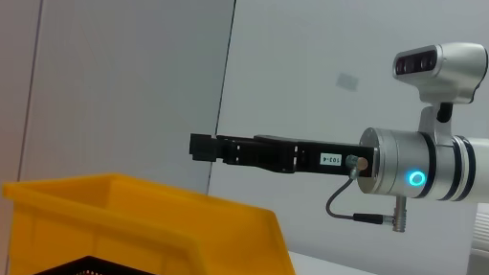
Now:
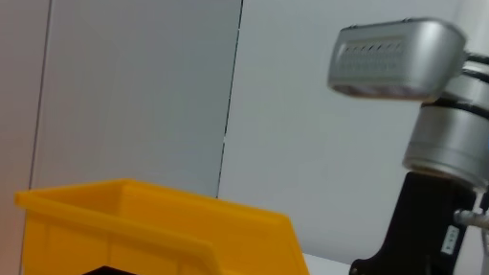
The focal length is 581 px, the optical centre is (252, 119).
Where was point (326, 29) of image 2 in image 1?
[318, 30]
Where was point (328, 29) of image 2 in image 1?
[320, 30]
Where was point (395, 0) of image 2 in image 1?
[386, 2]
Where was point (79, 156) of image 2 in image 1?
[69, 150]
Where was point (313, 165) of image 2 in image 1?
hidden
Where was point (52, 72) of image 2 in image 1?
[42, 66]
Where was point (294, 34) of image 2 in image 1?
[286, 35]
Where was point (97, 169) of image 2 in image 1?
[86, 163]
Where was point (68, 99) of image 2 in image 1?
[58, 93]
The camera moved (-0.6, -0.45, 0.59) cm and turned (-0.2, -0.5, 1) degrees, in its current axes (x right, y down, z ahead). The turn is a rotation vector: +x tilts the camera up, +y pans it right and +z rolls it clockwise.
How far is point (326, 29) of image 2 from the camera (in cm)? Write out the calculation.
Same point in image 1: (318, 30)
Lens distortion: small
With the camera's turn undone = (318, 30) rotated by (0.2, 0.5, -1) degrees = (322, 27)
Shift in x = 322 − 326 = -4 px, too small to triangulate
Estimated depth ≈ 87.8 cm
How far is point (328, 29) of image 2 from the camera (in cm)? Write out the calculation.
Same point in image 1: (320, 30)
Lens distortion: small
With the camera's turn undone = (320, 30) rotated by (0.2, 0.5, -1) degrees = (324, 27)
Shift in x = 324 − 328 = -4 px, too small to triangulate
Estimated depth ≈ 87.7 cm
